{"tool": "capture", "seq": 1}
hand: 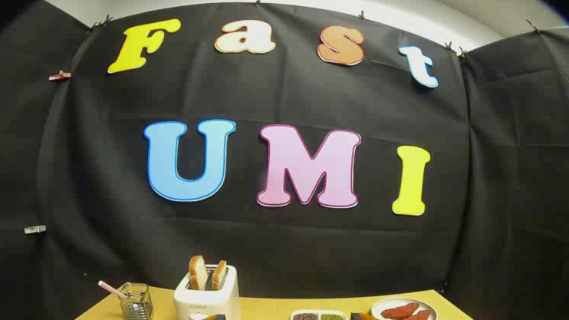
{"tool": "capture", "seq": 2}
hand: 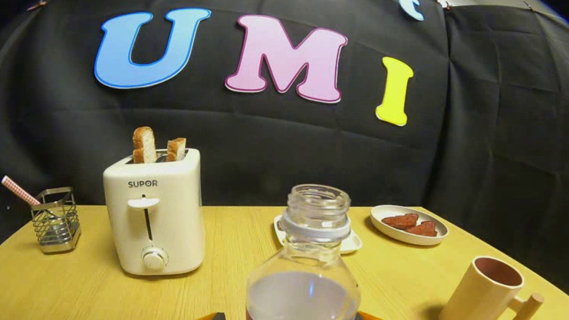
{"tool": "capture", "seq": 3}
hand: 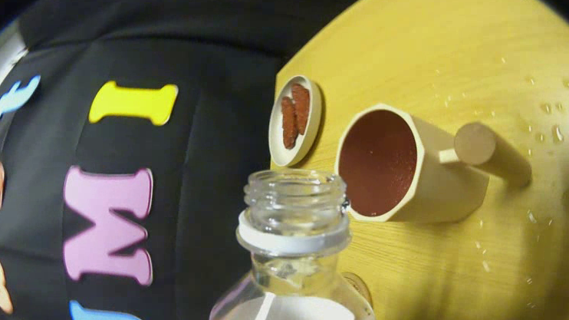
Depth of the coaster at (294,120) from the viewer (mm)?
523 millimetres
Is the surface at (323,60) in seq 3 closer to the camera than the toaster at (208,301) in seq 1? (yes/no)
No
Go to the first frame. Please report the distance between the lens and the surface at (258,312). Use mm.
564 millimetres
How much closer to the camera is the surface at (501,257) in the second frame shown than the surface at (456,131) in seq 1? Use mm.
604 millimetres
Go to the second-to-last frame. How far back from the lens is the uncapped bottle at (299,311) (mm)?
91 millimetres
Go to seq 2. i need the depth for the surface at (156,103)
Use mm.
573 millimetres
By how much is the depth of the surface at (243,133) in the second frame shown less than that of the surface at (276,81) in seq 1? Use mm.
225 millimetres
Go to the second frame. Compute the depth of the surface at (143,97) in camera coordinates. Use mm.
557 millimetres
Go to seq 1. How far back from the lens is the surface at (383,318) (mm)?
503 millimetres
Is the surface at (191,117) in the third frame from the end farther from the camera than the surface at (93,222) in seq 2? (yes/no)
Yes
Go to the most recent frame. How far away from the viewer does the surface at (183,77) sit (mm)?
789 millimetres
